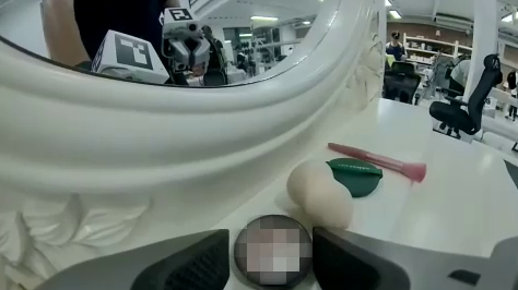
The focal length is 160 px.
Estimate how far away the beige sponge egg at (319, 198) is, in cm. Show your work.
Actual span ≈ 3.2 cm
Edges: (303, 212), (339, 183)
Span in pixels = √((339 − 303)² + (212 − 183)²) = 46 px
Distance = focal length × actual span ÷ span in pixels = 160 × 3.2 ÷ 46 = 11.1 cm
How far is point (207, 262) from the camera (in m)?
0.06
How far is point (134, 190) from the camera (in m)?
0.06
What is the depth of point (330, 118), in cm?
21.0
